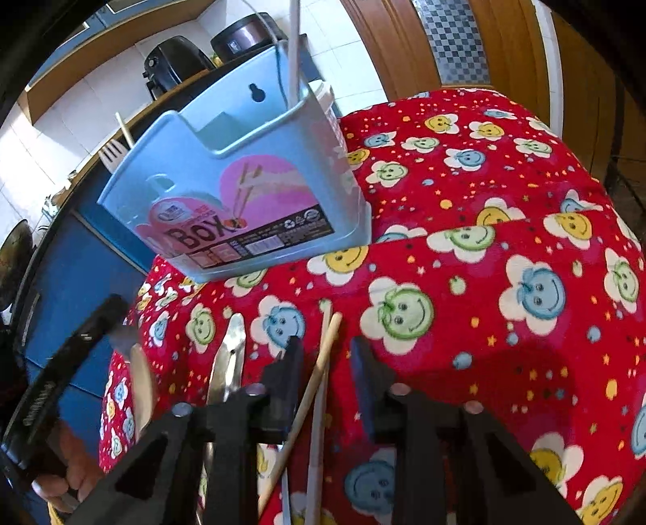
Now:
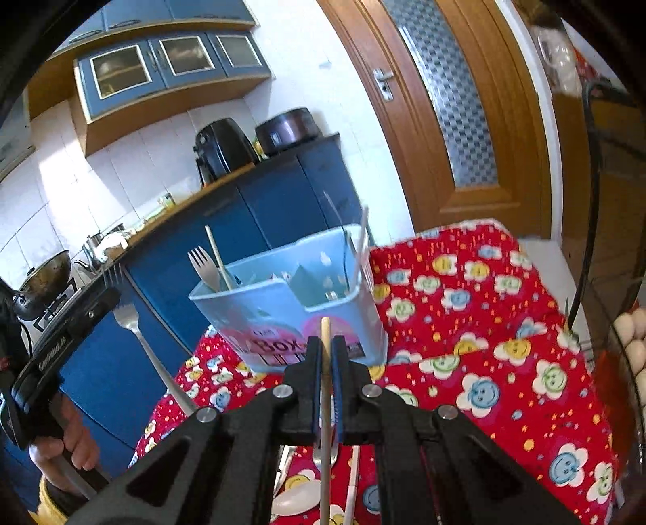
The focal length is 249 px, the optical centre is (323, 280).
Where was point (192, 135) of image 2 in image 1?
[142, 63]
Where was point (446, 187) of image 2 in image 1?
[431, 83]
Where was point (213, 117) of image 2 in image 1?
[162, 40]
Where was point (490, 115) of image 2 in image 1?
[479, 14]
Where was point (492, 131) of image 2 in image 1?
[481, 30]
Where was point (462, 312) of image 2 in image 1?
[478, 173]
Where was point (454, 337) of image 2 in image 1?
[473, 202]
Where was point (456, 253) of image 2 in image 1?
[456, 113]
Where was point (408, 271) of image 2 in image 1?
[392, 133]
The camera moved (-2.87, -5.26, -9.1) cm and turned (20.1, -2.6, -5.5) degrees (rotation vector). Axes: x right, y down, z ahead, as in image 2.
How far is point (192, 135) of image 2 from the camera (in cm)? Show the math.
In image 1: (142, 63)
Lens distortion: too large to triangulate
Depth by eye ≈ 105.0 cm
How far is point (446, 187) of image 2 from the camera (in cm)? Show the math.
In image 1: (431, 83)
Lens distortion: too large to triangulate
Depth by eye ≈ 112.6 cm
